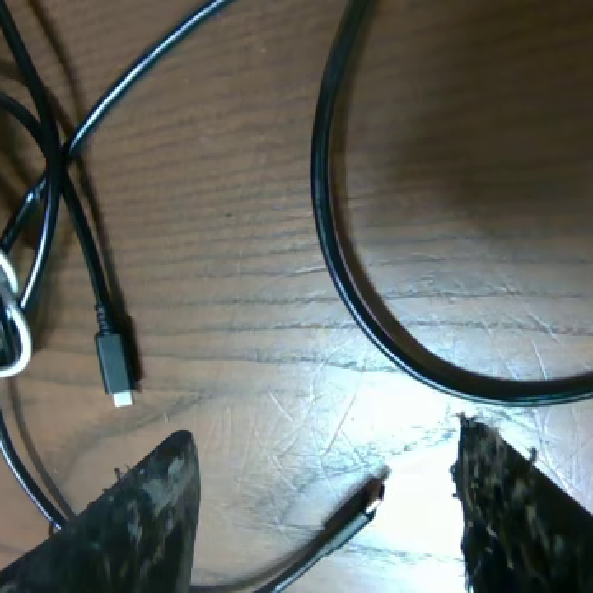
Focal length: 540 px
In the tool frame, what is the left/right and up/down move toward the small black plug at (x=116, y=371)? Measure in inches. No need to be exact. Move 3 inches to the left and 1 inch down.
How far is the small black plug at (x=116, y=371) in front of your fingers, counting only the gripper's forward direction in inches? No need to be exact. That'd be 3 inches.
